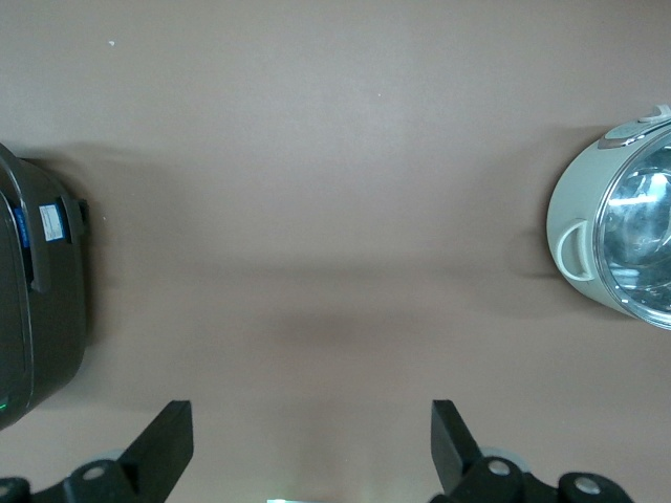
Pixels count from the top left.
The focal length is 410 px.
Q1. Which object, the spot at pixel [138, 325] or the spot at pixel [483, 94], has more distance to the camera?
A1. The spot at pixel [138, 325] is more distant.

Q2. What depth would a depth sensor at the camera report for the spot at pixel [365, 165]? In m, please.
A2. 0.576 m from the camera.

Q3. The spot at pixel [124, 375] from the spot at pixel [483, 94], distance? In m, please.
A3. That's roughly 0.693 m.

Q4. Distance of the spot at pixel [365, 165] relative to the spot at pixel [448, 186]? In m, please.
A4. About 0.122 m.

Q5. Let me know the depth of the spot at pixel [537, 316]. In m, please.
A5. 0.609 m, roughly.

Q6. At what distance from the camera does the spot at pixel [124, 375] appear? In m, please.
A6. Approximately 0.654 m.

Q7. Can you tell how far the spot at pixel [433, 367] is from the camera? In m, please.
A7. 0.631 m.

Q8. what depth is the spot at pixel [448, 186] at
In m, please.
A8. 0.578 m or so.

